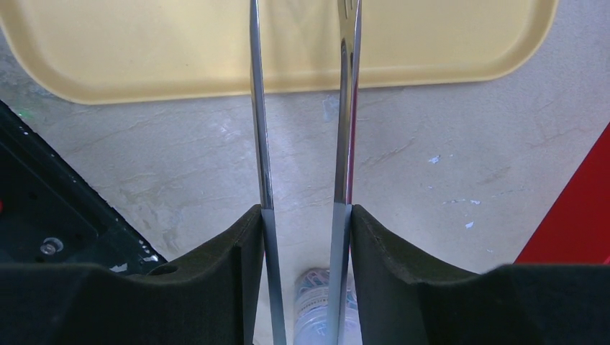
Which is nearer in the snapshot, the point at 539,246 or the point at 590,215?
the point at 590,215

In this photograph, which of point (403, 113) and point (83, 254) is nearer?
point (403, 113)

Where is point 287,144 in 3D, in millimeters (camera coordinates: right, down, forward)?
(-16, -23, 218)

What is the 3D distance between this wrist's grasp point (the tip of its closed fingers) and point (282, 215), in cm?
9.8

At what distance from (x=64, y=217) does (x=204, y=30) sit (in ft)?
0.557

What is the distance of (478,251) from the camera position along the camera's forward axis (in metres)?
0.269

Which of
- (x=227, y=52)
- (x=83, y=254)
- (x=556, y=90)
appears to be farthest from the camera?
(x=83, y=254)

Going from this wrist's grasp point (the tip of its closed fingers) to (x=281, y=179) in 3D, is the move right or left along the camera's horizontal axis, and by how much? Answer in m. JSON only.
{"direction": "left", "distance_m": 0.020}

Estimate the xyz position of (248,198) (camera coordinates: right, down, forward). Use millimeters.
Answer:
(-47, 16, 236)

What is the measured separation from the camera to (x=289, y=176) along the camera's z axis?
22.9cm

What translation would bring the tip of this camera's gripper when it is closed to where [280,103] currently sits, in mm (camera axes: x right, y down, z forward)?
(-19, -64, 56)

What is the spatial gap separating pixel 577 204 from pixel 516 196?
40 mm

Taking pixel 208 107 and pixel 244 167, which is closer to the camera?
pixel 208 107

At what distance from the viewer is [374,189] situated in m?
0.237

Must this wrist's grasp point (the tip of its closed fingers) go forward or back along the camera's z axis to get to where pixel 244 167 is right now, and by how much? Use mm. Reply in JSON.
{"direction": "forward", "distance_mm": 75}

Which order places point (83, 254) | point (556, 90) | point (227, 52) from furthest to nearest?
point (83, 254) → point (556, 90) → point (227, 52)

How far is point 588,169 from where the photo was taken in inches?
9.05

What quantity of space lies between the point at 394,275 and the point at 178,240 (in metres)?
0.222

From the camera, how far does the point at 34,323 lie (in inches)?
1.23

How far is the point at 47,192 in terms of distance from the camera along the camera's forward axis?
21.6 centimetres

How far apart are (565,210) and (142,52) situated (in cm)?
32.1

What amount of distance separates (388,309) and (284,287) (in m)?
0.216

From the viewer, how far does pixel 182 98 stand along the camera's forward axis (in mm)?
188

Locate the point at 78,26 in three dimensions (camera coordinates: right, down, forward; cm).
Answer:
(-13.4, -8.7, 17.8)

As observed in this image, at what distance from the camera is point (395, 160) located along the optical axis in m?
0.227

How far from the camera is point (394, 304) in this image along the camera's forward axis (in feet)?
0.226

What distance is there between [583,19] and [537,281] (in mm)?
240
